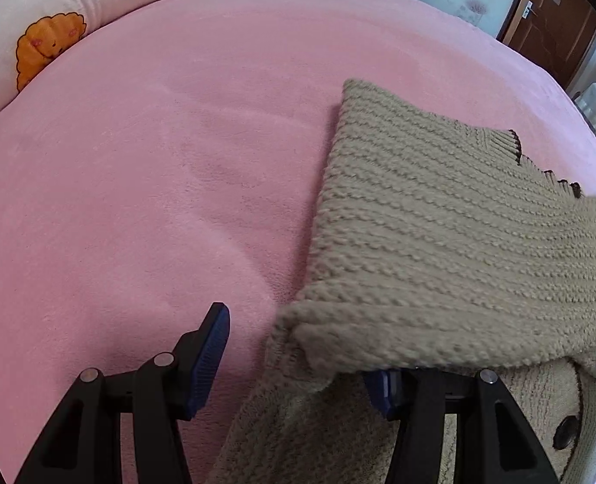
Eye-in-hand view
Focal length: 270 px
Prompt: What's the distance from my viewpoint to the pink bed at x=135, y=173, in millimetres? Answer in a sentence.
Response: It's 148 mm away.

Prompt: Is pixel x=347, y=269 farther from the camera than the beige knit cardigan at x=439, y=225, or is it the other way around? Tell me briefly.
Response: Probably the beige knit cardigan at x=439, y=225.

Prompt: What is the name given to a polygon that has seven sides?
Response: A polygon with seven sides is called a heptagon.

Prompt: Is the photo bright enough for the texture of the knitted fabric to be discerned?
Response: Yes, the lighting is sufficient for the knitted texture to be seen clearly.

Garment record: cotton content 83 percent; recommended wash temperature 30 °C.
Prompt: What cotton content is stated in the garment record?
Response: 83 percent

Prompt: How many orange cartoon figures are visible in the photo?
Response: One orange cartoon figure is visible.

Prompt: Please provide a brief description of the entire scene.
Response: A beige knitted garment lies partly folded on a soft pink surface that resembles a bed. Two dark gripper jaws extend into the view from the bottom edge, one of them partly covered by the garment. A pale item with an orange cartoon figure is visible in the upper left corner, and a brown door-like panel appears in the upper right.

